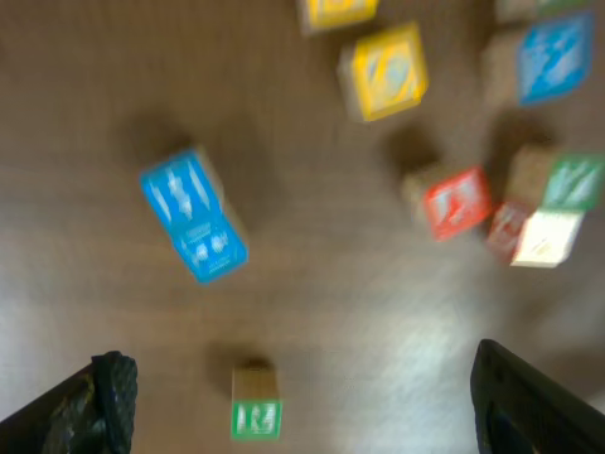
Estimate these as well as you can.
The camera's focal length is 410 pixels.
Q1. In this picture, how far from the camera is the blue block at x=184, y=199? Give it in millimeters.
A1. about 191 millimeters

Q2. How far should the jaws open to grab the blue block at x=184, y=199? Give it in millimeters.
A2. about 29 millimeters

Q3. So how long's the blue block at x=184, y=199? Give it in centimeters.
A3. about 6.1 centimeters

